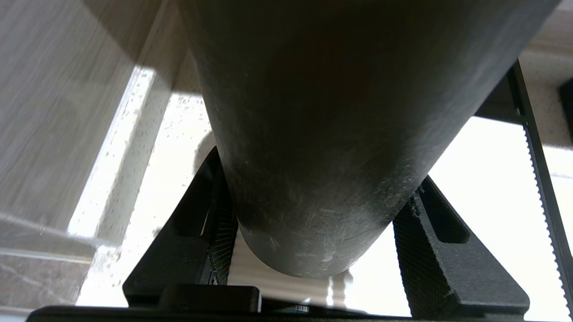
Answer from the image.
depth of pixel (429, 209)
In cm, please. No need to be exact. About 13 centimetres from the camera.
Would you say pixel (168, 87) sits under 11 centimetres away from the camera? no
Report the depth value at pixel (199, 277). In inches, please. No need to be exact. About 4 inches.
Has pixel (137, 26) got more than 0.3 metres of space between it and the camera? no
